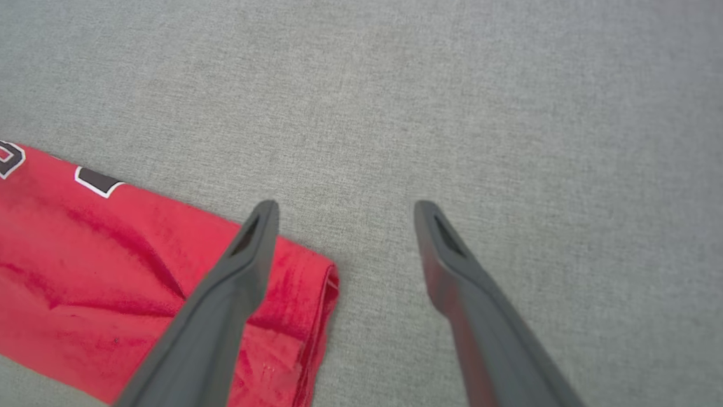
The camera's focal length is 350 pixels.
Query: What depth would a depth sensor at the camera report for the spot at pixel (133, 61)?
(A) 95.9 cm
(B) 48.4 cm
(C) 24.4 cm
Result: C
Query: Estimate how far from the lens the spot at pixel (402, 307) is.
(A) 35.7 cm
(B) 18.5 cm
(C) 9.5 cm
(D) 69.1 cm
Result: B
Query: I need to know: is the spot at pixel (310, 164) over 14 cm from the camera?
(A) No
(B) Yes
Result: B
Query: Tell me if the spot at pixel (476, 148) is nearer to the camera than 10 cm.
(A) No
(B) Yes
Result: A
